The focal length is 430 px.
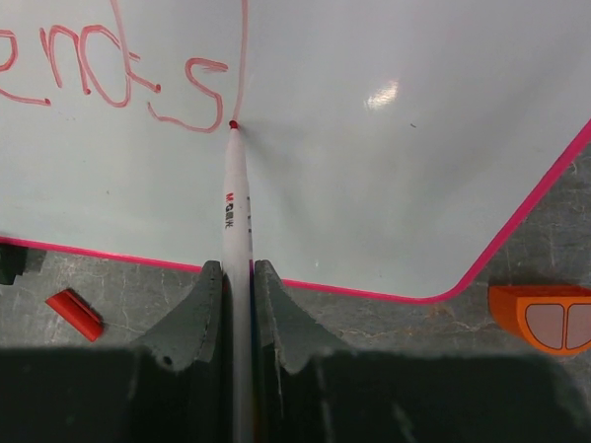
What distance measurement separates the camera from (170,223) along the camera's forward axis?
226mm

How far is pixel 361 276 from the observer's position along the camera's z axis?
0.248 m

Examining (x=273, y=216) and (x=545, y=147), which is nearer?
(x=545, y=147)

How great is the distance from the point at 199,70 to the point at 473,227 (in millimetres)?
146

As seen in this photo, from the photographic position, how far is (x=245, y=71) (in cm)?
16.1

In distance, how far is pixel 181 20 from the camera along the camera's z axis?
14.8 cm

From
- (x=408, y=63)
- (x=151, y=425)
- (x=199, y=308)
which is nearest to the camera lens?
(x=151, y=425)

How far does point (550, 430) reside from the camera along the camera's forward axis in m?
0.032

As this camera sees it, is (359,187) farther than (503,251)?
No

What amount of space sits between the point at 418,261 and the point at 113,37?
0.181m

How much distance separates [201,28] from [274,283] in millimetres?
96

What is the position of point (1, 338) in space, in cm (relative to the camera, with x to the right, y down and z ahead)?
(-20.2, 8.1, 27.0)

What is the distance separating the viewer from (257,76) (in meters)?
0.163

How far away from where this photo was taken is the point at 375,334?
0.307 metres

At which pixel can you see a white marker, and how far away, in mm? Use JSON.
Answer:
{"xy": [236, 209], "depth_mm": 147}

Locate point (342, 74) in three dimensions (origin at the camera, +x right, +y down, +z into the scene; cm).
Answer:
(1.7, -5.5, 16.1)

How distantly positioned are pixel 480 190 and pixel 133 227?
176mm

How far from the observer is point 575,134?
0.176 meters

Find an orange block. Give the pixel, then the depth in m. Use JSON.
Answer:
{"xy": [563, 319], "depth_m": 0.290}
